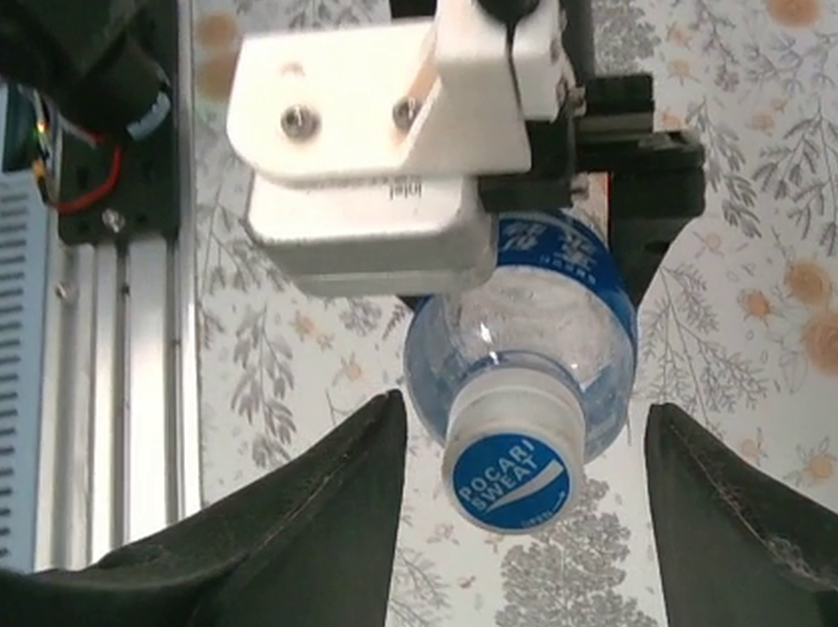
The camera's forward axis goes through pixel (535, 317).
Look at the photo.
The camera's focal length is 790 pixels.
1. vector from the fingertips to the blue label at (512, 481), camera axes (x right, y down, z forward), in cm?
(-0.3, 1.5, 1.3)
